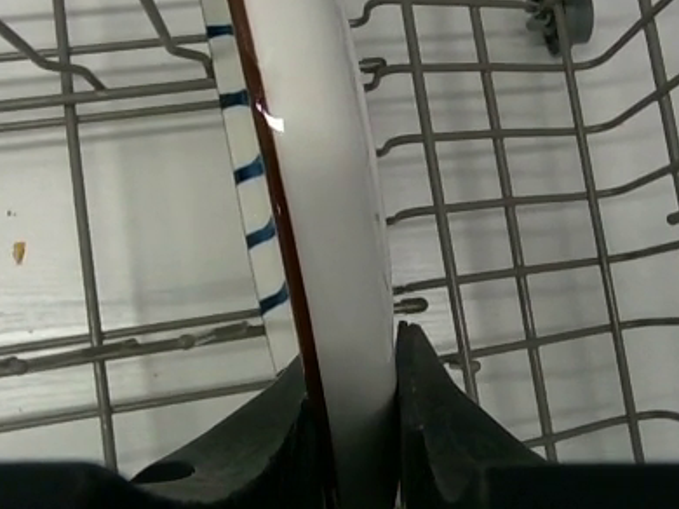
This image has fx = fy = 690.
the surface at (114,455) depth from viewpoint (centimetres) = 29
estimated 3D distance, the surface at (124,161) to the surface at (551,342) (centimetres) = 20
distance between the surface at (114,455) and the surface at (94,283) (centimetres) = 7
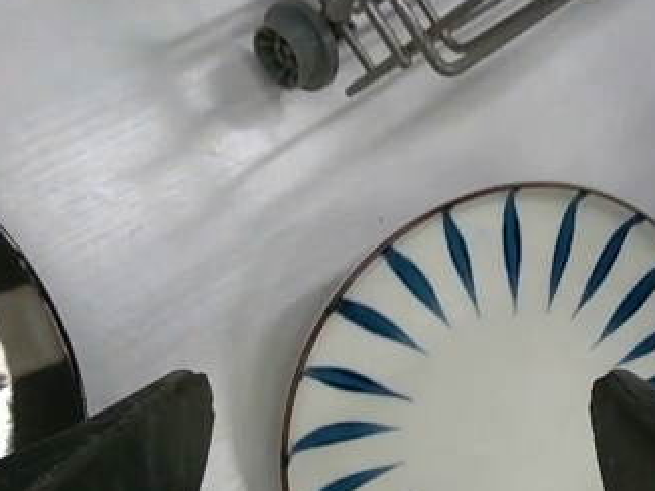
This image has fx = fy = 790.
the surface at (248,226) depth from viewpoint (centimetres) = 31
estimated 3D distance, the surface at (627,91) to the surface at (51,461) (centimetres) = 41
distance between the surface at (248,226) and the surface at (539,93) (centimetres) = 18
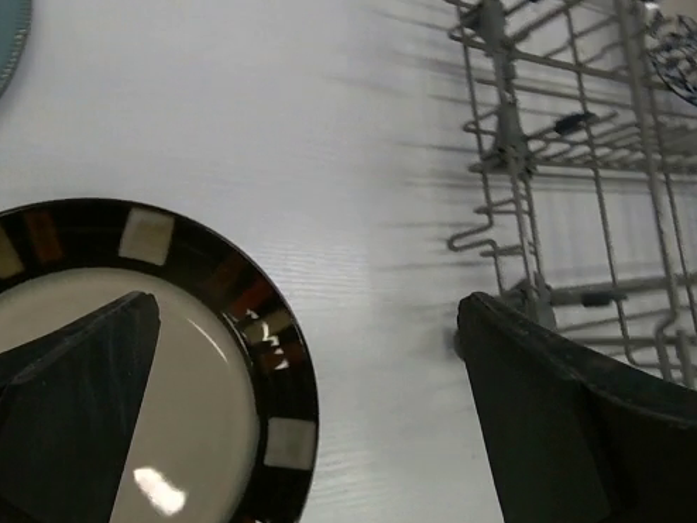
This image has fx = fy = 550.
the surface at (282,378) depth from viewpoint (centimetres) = 30
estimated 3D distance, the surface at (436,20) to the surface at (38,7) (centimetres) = 28
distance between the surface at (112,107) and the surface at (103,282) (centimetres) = 9
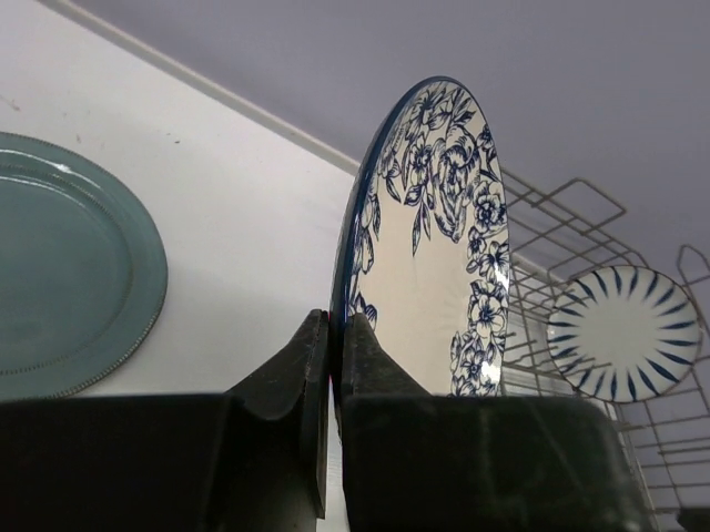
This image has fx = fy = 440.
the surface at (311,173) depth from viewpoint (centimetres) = 56
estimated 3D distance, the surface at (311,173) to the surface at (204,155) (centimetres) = 14
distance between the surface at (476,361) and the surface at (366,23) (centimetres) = 39
